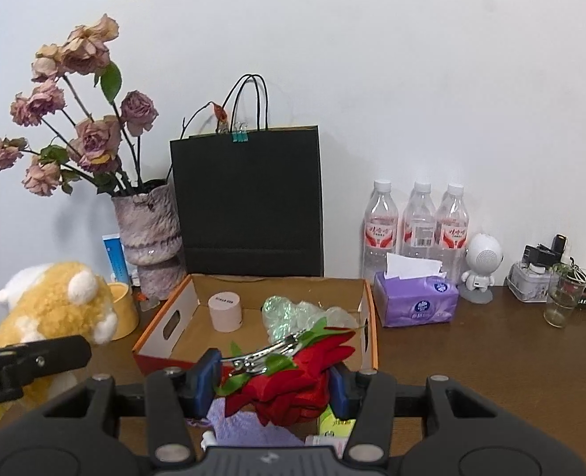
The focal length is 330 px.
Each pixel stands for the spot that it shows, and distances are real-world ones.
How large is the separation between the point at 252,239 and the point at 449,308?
0.363 metres

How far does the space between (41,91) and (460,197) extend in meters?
0.722

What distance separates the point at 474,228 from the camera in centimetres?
61.5

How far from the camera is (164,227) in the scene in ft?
1.967

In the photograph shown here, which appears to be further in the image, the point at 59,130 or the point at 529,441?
the point at 59,130

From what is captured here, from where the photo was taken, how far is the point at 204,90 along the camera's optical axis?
0.582m

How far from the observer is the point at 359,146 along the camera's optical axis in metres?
0.593

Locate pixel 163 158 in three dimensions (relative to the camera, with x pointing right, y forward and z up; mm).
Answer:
(-269, 643, 174)

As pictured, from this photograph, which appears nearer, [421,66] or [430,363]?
[430,363]

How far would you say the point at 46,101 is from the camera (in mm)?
349

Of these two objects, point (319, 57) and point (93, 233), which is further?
point (93, 233)

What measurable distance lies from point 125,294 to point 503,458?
1.967 feet

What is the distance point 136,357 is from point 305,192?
348 millimetres

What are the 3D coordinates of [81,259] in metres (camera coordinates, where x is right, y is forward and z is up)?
(-0.582, 0.777, -0.044)

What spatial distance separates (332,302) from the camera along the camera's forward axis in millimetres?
573

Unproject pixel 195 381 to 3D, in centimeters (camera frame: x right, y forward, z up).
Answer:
(-3.0, 9.2, -4.4)

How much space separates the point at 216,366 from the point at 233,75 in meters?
0.586

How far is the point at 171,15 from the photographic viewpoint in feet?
1.711

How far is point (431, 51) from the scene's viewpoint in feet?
1.640

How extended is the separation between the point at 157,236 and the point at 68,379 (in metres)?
0.474

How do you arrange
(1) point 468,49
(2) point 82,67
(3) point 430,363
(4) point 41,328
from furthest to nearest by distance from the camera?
(1) point 468,49
(3) point 430,363
(2) point 82,67
(4) point 41,328

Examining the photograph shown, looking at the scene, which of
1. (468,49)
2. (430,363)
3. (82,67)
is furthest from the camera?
(468,49)

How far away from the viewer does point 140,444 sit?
32.0 cm
